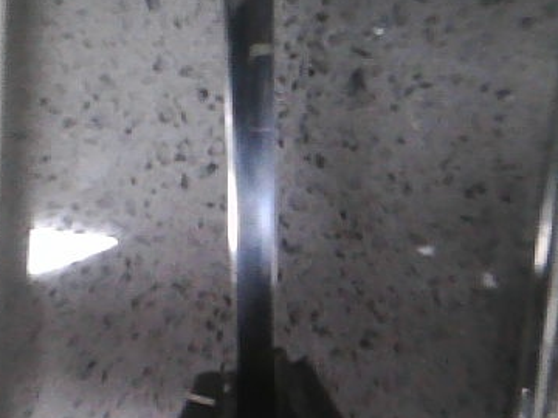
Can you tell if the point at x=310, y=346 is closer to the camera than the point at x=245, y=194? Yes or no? No.
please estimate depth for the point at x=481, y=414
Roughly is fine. 6in.
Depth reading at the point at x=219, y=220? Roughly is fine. 6in.
